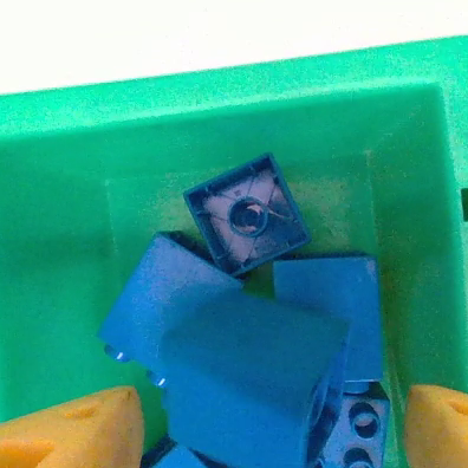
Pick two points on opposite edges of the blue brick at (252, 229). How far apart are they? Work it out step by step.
True span ≈ 3.0 cm
Edge pixels: (227, 173), (267, 260)
Span in the image = √((267 - 227)² + (260 - 173)²) = 96 px
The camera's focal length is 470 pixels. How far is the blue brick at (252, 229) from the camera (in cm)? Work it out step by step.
Depth = focal length × true span / span in the image = 470 × 3.0 / 96 = 14.7 cm
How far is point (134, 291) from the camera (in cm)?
14.2
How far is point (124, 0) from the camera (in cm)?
17.4
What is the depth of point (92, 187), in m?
0.160
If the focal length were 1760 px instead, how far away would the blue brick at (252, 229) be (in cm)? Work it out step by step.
Depth = focal length × true span / span in the image = 1760 × 3.0 / 96 = 55.0 cm
